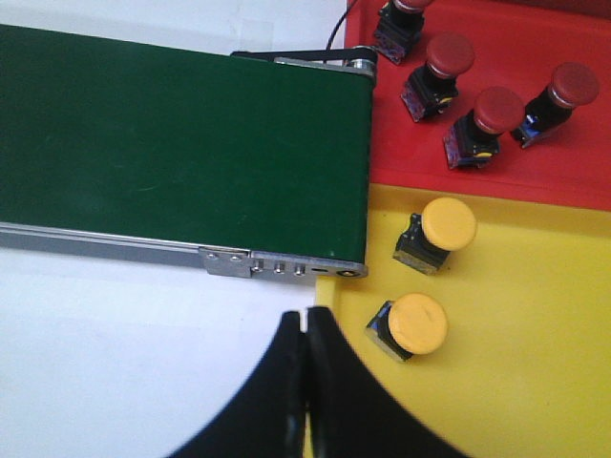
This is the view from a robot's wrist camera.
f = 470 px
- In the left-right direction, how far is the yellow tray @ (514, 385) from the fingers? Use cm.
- 15.6 centimetres right.
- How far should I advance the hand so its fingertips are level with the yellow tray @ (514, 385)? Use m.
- Around 0.195 metres forward.
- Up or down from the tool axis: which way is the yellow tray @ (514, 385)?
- To aim directly at the yellow tray @ (514, 385), the end effector must shift, in its own frame, down.
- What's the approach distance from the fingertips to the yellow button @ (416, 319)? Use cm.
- 15.8 centimetres ahead.
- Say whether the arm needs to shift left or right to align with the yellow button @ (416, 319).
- My answer: right.
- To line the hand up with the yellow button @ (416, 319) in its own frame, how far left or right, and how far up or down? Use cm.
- It's 6.8 centimetres right and 9.3 centimetres down in the gripper's frame.
